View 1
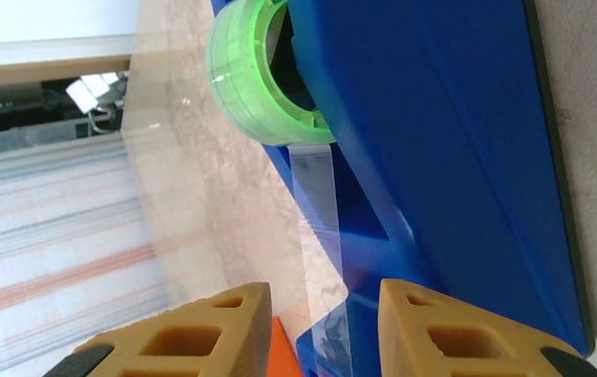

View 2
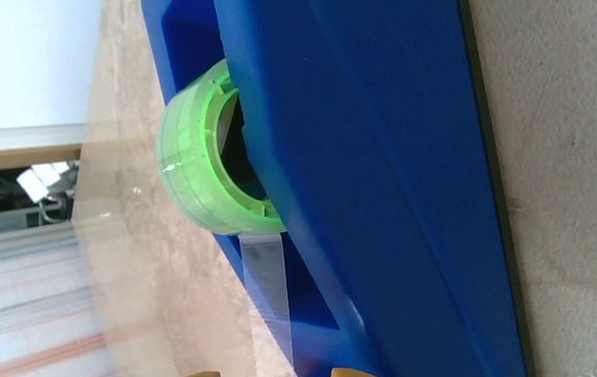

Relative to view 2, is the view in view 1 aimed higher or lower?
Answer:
lower
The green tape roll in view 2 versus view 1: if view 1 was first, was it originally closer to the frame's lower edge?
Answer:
no
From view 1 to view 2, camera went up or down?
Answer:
up
